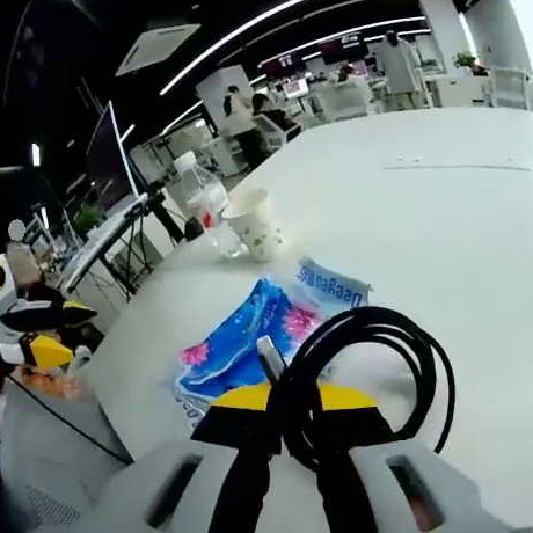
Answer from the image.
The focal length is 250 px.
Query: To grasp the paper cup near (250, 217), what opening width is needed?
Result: 5.3 centimeters
